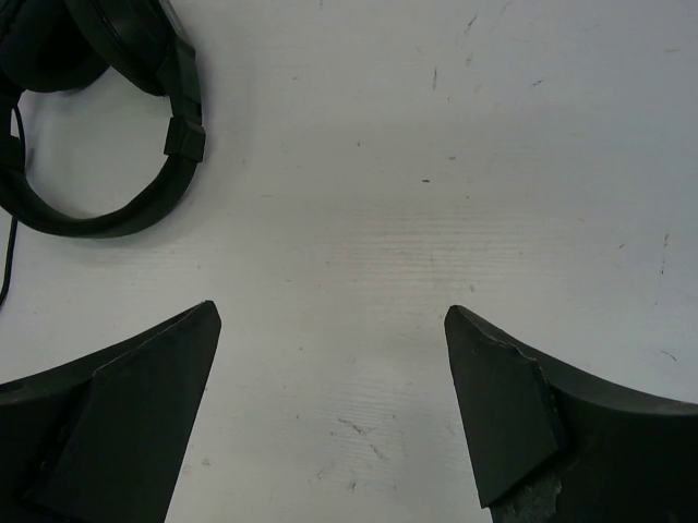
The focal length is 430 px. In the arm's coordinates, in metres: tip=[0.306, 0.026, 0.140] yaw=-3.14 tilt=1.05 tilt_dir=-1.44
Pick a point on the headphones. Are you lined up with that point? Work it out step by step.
Headphones: pixel (59, 44)
Spot straight below the gripper: (380, 322)
Gap right in the image ≈ -0.214 m
Gap up in the image ≈ 0.186 m
Image right, in the arm's axes = (cos(yaw), sin(yaw)) = (cos(-3.14), sin(-3.14)) = (-1.000, -0.002)
Image up, in the arm's axes = (-sin(yaw), cos(yaw)) = (0.002, -1.000)
Move = gap right × image right + gap up × image up = -0.214 × (-1.000, -0.002) + 0.186 × (0.002, -1.000) = (0.214, -0.186) m
Target = tip + move = (0.306, 0.026) + (0.214, -0.186) = (0.520, -0.160) m
Distance to move = √(0.214² + (-0.186)²) = 0.284 m
Lined up (within 0.02 m)? 0.284 ≥ 0.02, so no
